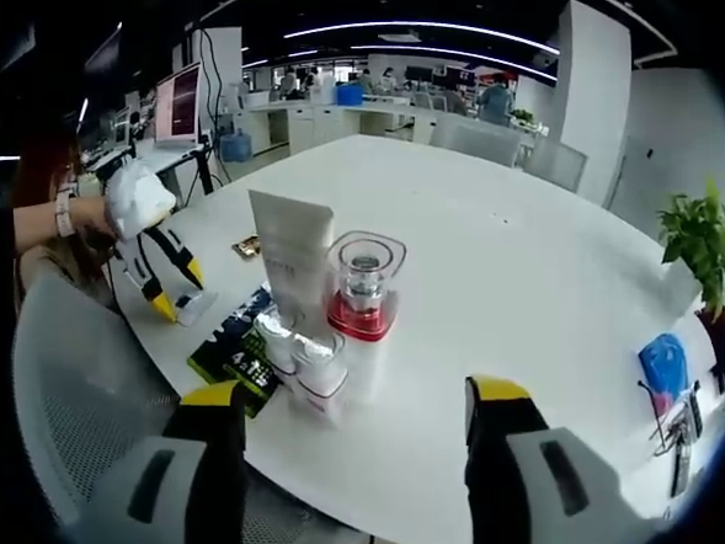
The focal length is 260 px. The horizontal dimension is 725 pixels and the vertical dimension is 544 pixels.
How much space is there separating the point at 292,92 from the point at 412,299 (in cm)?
454.7

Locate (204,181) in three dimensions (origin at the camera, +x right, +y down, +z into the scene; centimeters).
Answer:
(-52.7, -30.3, 71.6)

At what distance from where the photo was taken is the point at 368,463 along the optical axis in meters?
0.179

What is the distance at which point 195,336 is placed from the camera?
267 millimetres

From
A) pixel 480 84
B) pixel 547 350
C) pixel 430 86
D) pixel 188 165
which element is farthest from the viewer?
pixel 430 86

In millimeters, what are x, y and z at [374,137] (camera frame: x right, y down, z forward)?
(60, -619, 1080)

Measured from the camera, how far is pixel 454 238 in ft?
1.470

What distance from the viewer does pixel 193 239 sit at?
1.400 ft

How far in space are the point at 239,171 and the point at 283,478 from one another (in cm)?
330.7

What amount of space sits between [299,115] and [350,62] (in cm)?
341.7

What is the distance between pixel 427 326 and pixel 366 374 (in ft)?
0.471

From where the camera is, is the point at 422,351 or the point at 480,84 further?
the point at 480,84

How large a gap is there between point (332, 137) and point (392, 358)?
2762 millimetres

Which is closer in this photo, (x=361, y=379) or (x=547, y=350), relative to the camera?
(x=361, y=379)

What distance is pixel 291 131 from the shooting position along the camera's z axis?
272.6 centimetres

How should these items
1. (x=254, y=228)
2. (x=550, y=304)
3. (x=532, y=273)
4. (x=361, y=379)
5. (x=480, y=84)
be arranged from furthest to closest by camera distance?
(x=480, y=84) > (x=254, y=228) > (x=532, y=273) > (x=550, y=304) > (x=361, y=379)

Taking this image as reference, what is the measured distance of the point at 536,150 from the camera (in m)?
1.478

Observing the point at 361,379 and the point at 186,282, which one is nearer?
the point at 361,379

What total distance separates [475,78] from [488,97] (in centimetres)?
117.9

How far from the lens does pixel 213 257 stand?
0.385 metres

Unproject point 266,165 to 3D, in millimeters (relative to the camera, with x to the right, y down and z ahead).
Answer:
(-1201, -1337, 2907)

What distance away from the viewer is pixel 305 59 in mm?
4314

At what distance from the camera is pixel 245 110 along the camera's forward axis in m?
2.812
